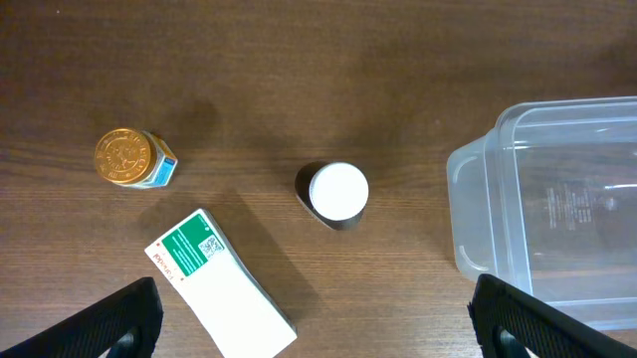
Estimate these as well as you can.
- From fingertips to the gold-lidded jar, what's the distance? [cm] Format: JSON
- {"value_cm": 18.9}
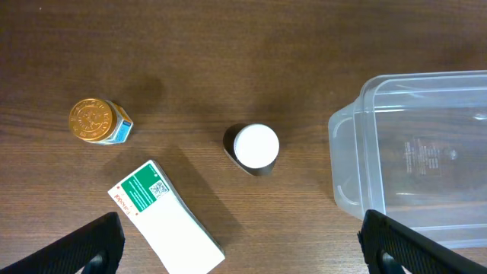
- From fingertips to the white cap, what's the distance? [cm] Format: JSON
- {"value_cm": 7.5}
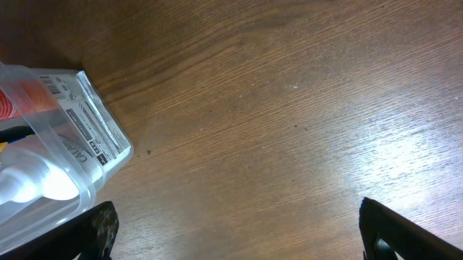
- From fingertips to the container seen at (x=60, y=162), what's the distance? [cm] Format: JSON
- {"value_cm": 14.3}
